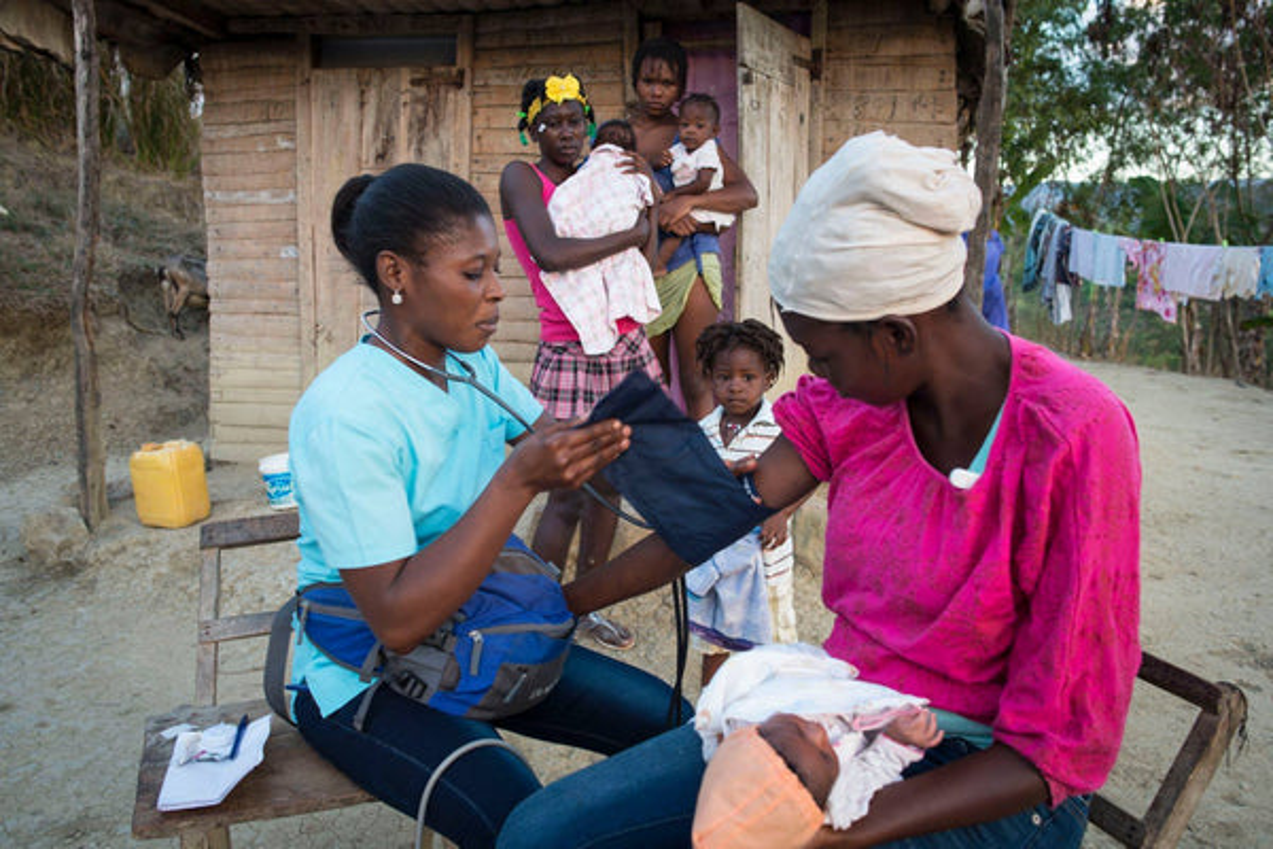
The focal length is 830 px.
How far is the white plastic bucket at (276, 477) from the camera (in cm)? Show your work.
Edges: (272, 454), (280, 510)
Physical size ~ 35.3 cm
Size in pixels = sqrt((280 - 272)**2 + (510 - 454)**2) = 57 px
Depth = focal length * physical size / size in pixels = 830 * 35.3 / 57 = 514.0 cm
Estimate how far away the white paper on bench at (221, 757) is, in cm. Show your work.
Edges: (160, 734), (270, 733)
Physical size ~ 23.0 cm
Size in pixels = sqrt((270 - 160)**2 + (734 - 733)**2) = 110 px
Depth = focal length * physical size / size in pixels = 830 * 23.0 / 110 = 173.5 cm
